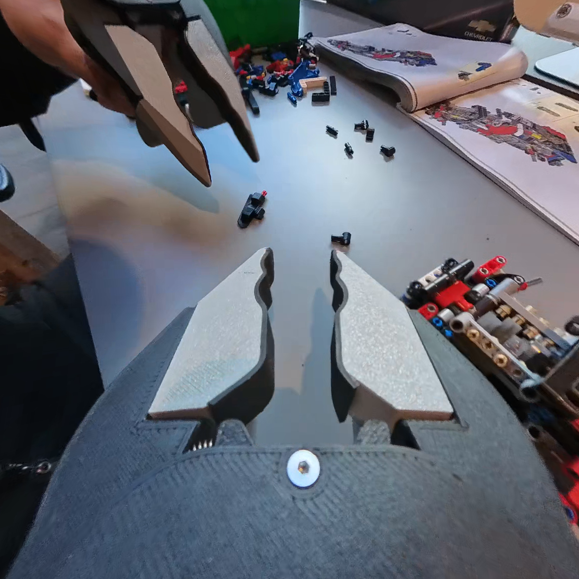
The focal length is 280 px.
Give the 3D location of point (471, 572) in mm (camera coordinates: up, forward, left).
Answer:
(-40, 39, -26)

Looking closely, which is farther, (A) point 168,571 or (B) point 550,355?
(B) point 550,355

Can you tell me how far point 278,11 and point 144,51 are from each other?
375mm

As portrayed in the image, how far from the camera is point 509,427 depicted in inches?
2.33

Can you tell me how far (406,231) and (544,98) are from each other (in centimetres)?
29.9

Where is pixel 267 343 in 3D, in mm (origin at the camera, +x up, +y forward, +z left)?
(-15, 82, 6)

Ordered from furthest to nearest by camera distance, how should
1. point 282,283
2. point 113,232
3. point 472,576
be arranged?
point 113,232
point 282,283
point 472,576

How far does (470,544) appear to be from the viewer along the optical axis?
0.042m

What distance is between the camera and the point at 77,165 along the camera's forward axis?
296mm

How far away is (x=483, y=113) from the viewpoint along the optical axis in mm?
301

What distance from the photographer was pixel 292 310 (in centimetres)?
19.4

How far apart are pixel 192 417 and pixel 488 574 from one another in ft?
0.188

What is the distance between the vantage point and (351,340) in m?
0.082

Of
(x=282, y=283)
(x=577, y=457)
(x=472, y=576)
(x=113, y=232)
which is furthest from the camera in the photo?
(x=113, y=232)

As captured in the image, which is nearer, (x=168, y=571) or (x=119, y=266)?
(x=168, y=571)

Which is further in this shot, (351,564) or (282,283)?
(282,283)

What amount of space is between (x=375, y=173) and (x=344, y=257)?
0.608ft

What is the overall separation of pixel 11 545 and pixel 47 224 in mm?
1470

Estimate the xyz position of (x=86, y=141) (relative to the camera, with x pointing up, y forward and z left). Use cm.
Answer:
(17.2, 32.1, 23.1)

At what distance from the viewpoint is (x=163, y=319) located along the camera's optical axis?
0.643 ft

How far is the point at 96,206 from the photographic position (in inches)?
10.28

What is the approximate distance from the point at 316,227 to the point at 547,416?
0.599 ft

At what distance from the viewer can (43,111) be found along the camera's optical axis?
0.855ft
